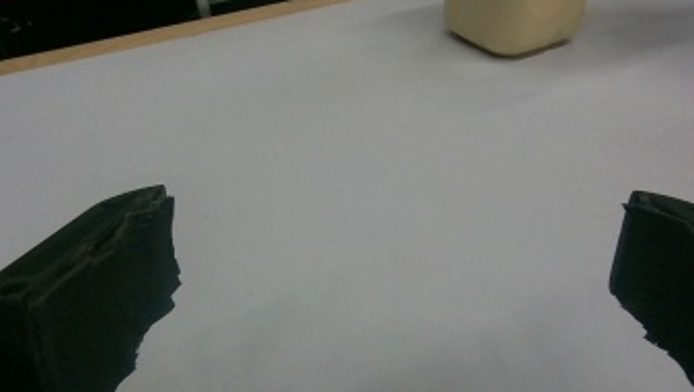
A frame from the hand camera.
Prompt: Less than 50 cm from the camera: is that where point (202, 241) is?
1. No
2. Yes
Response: 2

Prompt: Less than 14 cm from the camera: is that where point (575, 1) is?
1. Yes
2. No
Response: 2

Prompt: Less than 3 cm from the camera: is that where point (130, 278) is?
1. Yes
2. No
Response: 2

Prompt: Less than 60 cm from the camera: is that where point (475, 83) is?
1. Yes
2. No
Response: 1

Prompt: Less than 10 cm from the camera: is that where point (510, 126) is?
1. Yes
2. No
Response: 2

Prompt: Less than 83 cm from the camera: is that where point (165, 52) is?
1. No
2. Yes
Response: 2

